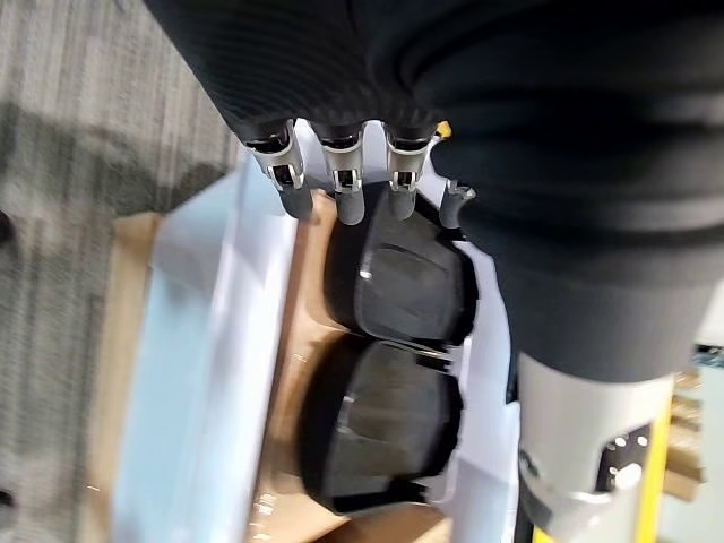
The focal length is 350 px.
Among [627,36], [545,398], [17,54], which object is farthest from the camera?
[17,54]

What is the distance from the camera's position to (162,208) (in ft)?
1.951

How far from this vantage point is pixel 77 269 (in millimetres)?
527

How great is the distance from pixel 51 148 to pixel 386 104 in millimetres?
634

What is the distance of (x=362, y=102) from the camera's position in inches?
3.10

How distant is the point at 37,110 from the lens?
0.480 meters

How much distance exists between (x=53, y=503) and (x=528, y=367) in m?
0.749

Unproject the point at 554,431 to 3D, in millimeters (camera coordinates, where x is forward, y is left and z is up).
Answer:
(68, -36, -27)

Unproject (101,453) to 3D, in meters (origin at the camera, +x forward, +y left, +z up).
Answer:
(0.535, 0.406, -0.244)

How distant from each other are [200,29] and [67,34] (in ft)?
2.179

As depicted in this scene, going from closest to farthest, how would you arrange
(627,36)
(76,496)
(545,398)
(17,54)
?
(627,36), (545,398), (17,54), (76,496)

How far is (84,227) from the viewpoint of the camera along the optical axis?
0.528m

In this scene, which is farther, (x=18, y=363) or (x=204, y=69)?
(x=18, y=363)

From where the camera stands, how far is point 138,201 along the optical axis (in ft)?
1.873

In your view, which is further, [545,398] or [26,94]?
[26,94]

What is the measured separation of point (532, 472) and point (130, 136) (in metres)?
0.691

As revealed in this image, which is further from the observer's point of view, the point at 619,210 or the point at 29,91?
the point at 29,91

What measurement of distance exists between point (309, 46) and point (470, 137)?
33 mm

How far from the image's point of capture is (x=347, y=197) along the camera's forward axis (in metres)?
0.177

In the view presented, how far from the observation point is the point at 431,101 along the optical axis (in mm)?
61

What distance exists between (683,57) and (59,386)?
71.1cm

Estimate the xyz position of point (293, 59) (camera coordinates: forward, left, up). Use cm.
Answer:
(6.7, 1.4, 4.4)

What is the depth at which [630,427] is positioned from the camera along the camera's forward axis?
62 mm
